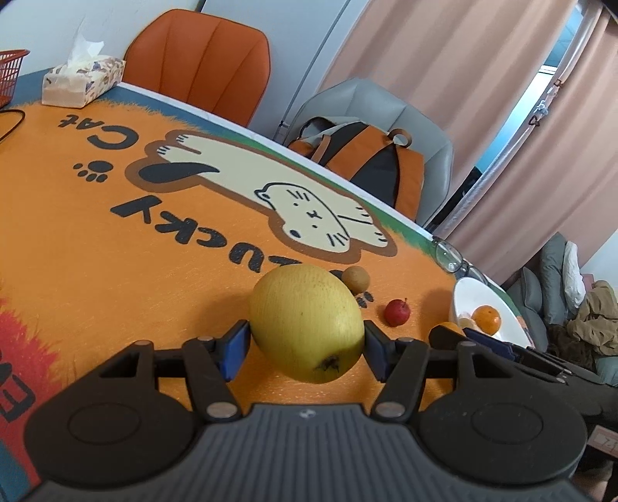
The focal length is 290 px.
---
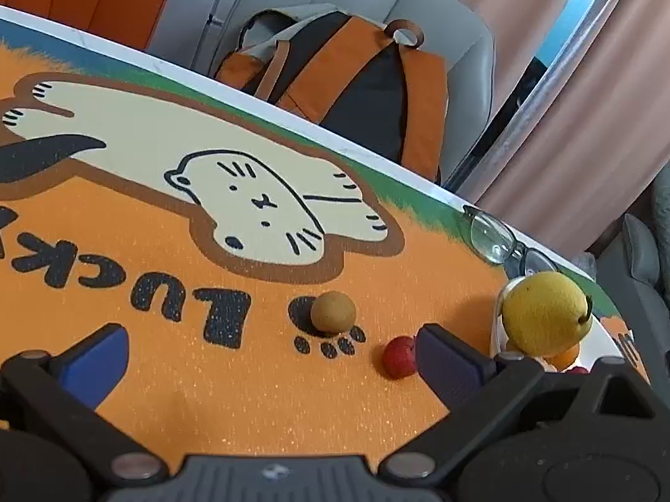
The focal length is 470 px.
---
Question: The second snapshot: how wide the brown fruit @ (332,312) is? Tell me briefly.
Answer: Probably around 2.8 centimetres.

